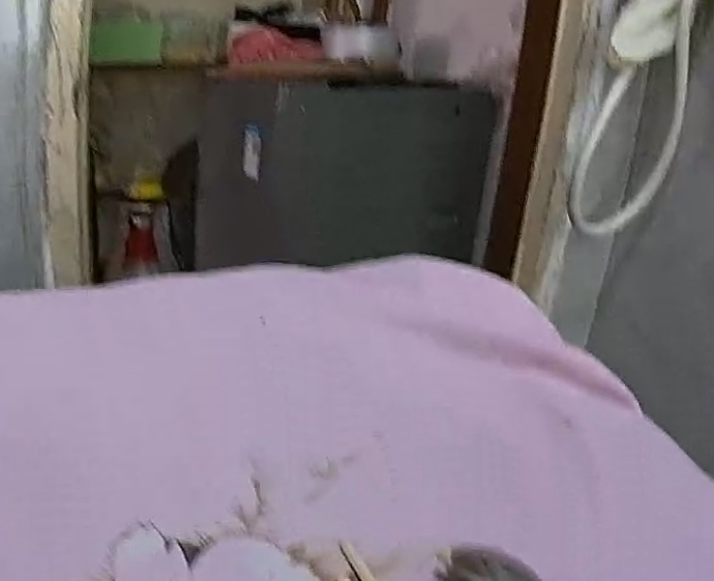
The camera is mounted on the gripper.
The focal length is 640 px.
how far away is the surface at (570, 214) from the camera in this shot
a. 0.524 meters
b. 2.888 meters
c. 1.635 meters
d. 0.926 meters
d. 0.926 meters

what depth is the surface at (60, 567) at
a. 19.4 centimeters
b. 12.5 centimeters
a. 19.4 centimeters

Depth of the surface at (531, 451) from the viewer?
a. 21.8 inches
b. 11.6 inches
b. 11.6 inches

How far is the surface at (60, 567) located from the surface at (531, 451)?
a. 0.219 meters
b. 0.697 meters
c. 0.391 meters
a. 0.219 meters

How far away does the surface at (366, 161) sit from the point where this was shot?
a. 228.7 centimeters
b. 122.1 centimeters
b. 122.1 centimeters

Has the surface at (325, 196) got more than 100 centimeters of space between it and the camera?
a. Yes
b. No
a. Yes

